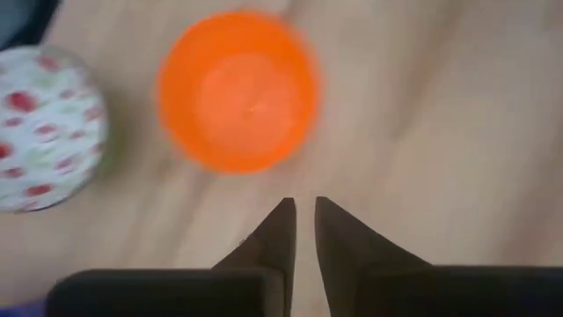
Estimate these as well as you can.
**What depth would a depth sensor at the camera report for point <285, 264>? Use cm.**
6.1 cm

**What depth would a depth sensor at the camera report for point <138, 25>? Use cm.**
25.3 cm

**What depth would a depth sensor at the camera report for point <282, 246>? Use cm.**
6.7 cm

